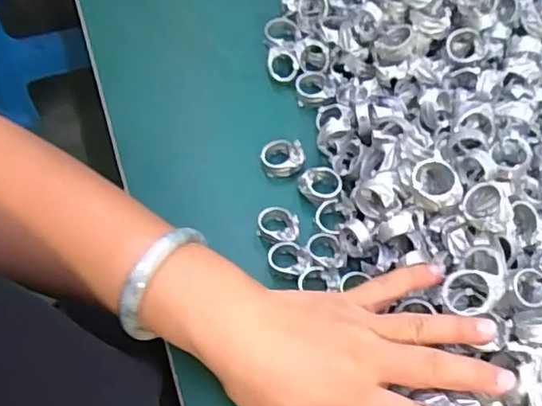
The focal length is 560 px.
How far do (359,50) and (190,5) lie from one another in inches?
5.73

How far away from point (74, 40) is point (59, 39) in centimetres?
2.8

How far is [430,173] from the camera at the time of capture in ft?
1.154

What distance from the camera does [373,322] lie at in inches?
11.68

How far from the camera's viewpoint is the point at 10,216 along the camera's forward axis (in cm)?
29.9

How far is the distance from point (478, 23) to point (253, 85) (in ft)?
0.560

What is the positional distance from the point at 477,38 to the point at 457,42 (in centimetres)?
1.4

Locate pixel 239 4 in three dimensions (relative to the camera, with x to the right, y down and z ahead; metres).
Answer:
(-0.022, -0.150, 0.486)

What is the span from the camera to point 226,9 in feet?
1.587

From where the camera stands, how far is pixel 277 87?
451mm

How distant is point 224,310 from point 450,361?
0.396 feet

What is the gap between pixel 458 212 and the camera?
12.75 inches

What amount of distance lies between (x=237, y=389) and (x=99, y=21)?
33.1cm

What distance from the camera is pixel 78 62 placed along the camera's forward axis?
121.2 cm

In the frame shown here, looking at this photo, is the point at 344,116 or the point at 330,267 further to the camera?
the point at 344,116

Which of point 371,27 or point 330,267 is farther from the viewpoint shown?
point 371,27

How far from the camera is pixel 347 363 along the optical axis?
27.1 centimetres

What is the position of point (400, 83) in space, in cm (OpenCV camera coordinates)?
(9.4, -8.1, 41.5)

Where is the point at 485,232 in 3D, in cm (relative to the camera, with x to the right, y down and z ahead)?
(12.3, 1.8, 31.5)

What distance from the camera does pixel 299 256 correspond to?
1.191 feet
